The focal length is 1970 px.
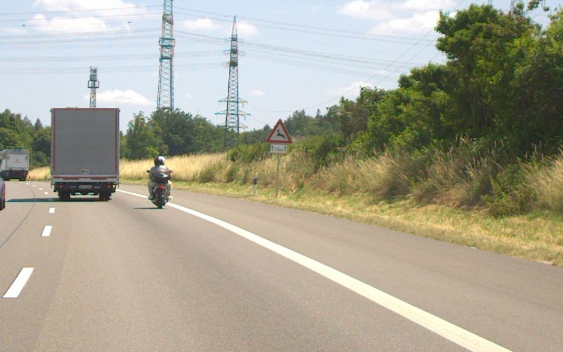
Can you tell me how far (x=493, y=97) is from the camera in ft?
206

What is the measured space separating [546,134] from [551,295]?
30.1 metres

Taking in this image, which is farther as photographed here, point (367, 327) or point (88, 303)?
point (88, 303)

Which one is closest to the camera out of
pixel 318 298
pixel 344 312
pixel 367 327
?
pixel 367 327

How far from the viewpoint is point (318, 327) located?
17.9 metres

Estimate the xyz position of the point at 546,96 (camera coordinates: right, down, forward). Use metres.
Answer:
(7.41, -2.21, 55.69)

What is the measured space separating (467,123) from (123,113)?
13.5 m

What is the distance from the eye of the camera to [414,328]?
17.9 meters

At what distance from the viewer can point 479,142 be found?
205ft

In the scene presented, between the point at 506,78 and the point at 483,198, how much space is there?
29.6 feet

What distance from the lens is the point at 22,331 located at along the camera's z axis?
1731 cm

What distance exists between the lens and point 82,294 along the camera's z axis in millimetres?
22002

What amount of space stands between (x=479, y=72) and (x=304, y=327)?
4655 centimetres

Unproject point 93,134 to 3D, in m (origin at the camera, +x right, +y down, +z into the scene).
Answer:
(-6.95, -1.54, 72.60)

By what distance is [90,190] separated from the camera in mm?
74708

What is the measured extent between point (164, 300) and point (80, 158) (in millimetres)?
51735

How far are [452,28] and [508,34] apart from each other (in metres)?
2.21

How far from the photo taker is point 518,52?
57.9 meters

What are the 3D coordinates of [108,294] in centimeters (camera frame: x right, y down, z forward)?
(-194, 132, 2214)

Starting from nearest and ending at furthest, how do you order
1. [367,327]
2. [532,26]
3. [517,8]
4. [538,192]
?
[367,327] < [538,192] < [532,26] < [517,8]

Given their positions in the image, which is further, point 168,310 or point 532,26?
point 532,26

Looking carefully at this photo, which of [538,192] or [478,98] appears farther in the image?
[478,98]

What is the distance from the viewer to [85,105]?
7267cm
